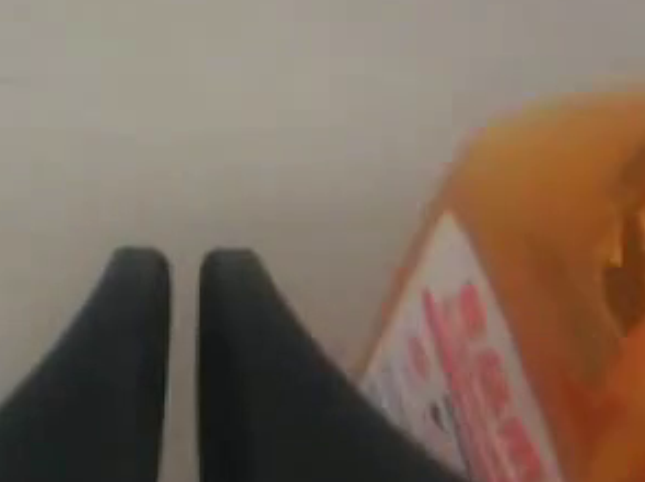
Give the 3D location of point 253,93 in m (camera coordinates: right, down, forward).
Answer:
(-0.027, -0.059, 0.432)

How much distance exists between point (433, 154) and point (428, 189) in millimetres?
17

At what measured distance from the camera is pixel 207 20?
1.474ft

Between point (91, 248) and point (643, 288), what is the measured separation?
249mm

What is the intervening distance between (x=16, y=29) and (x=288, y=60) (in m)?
0.115

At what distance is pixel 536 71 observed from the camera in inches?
17.97

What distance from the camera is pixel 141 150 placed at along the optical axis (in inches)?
16.15

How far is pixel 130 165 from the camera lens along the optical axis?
1.333 ft

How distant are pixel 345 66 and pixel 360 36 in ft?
0.064

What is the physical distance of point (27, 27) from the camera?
0.434 m

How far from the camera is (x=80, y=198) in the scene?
1.296 ft

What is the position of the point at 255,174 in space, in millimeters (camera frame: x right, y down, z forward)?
(-25, -25, 411)

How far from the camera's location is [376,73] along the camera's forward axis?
44.6 centimetres

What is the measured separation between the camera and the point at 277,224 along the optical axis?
0.401 m

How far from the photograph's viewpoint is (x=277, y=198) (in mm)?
407

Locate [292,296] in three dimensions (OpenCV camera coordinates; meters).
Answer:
(-0.011, 0.019, 0.387)
